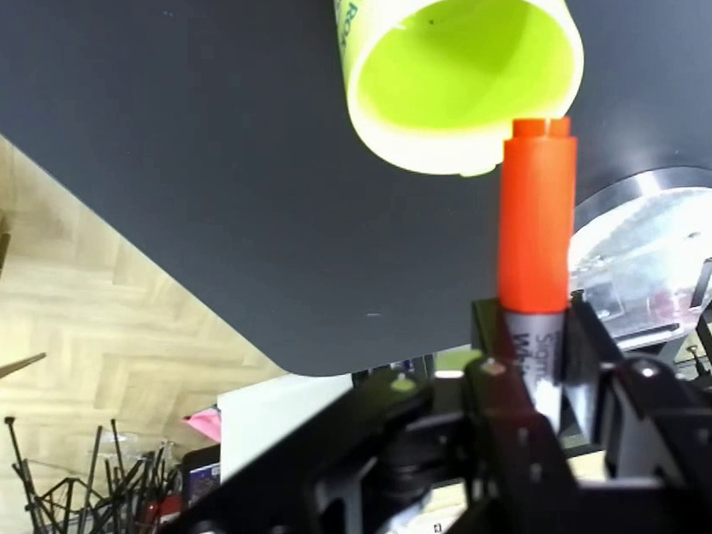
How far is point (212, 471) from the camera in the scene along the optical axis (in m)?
2.990

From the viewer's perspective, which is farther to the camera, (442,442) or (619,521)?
(442,442)

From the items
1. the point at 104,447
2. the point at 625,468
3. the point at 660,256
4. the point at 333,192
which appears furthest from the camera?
the point at 104,447

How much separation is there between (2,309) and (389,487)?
2008 millimetres

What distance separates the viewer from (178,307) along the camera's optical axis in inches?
76.95

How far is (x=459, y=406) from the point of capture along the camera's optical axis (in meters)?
0.122

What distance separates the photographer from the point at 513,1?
10.09 inches

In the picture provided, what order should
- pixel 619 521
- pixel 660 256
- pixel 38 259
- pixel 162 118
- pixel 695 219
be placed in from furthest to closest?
pixel 38 259, pixel 660 256, pixel 695 219, pixel 162 118, pixel 619 521

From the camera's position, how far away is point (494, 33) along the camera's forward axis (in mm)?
270

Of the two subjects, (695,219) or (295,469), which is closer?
(295,469)

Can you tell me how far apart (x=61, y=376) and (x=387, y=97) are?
2.275 meters

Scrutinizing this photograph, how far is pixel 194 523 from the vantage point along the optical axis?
0.291ft

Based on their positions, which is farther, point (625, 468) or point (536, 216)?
point (536, 216)

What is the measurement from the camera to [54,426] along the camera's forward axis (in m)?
2.616

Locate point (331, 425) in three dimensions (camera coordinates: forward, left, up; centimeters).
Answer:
(10.9, 0.4, -2.7)

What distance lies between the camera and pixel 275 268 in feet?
1.557

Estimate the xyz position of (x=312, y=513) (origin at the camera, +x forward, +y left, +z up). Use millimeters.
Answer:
(91, 6, -35)

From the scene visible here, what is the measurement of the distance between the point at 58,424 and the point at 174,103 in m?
2.602

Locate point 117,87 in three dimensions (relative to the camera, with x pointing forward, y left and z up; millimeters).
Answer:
(327, 117, 89)

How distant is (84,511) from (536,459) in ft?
11.215

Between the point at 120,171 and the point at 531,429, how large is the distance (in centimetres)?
33.3

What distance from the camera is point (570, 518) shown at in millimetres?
76

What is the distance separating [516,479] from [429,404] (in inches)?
1.38
